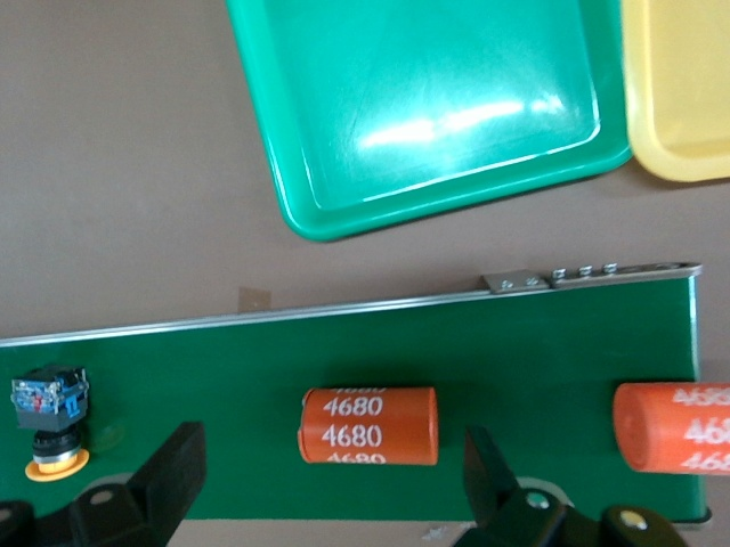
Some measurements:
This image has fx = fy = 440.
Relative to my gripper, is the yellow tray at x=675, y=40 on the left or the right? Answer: Easy: right.
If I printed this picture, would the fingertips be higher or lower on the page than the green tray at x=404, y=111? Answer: The fingertips are lower in the picture.
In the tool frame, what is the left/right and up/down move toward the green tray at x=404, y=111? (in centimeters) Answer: The in-plane displacement from the gripper axis to the green tray at x=404, y=111 amounts to 3.9 centimeters to the right and 16.1 centimeters up.
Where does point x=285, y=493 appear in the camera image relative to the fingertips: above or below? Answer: In the camera image, point x=285, y=493 is below the fingertips.
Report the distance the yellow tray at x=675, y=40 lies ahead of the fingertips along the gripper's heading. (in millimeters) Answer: I'd say 142 millimeters.
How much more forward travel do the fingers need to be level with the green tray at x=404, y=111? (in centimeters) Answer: The green tray at x=404, y=111: 18.1 centimeters.
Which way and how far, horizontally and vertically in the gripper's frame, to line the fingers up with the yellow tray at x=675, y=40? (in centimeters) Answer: It's 21.2 centimeters to the right and 19.7 centimeters up in the gripper's frame.
